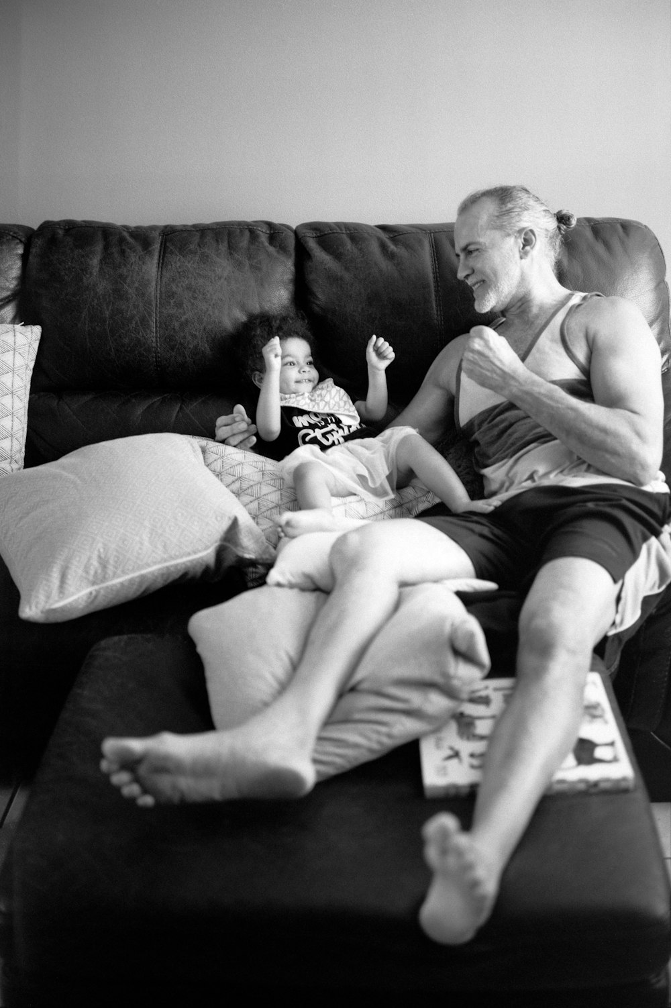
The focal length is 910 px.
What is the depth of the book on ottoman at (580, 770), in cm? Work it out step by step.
Edges: (419, 743), (621, 731)
Physical span: about 26.4 cm
Span in the image = sqrt((621 - 419)^2 + (743 - 731)^2) = 202 px
Distance = focal length * physical span / span in the image = 910 * 26.4 / 202 = 118.9 cm
